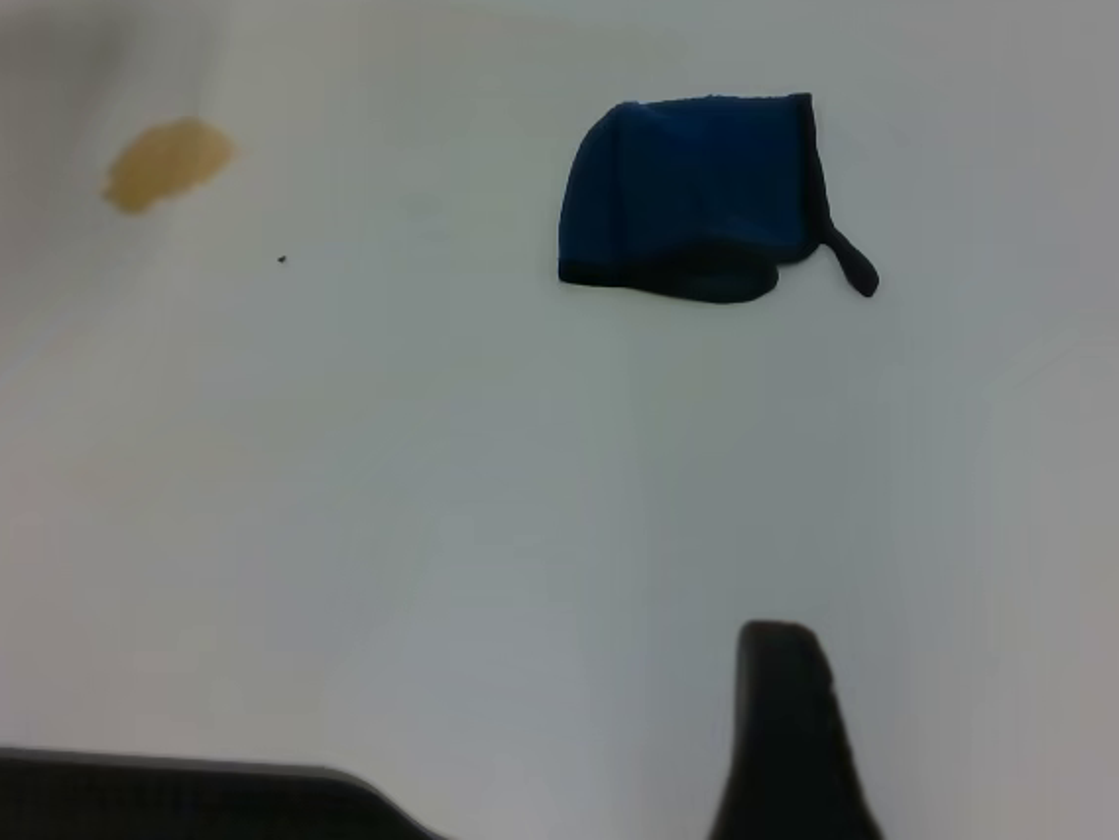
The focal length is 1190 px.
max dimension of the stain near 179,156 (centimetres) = 6.8
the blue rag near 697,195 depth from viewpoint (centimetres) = 60.7
